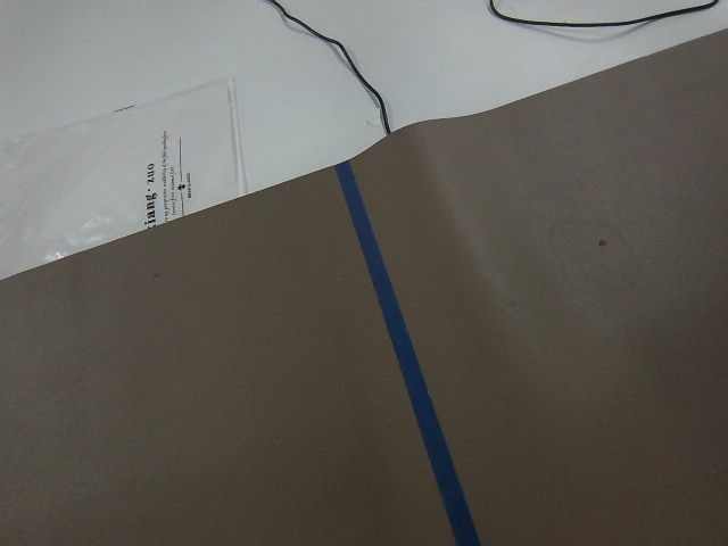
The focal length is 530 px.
Under 520 mm from the camera, the point at x=472, y=507?
yes

Tell me if the point at x=209, y=437 is farther away than the point at x=555, y=513.
yes

please estimate depth for the point at x=67, y=214
around 518 mm

Judge whether the point at x=64, y=405 lies more than 100 mm away from the camera.
yes

Please give distance of the point at x=511, y=225 from the point at x=64, y=405.
around 278 mm

Determine the distance from the point at x=465, y=286 to the point at x=472, y=507.
around 112 mm

